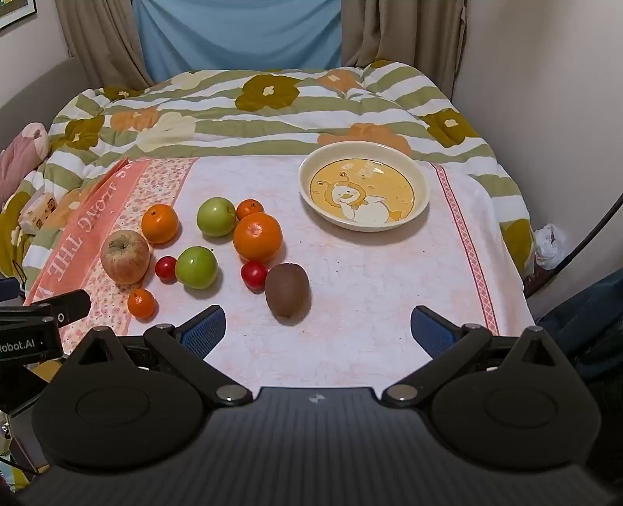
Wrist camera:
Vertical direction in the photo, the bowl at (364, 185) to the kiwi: down.
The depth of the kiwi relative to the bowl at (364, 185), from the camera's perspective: closer.
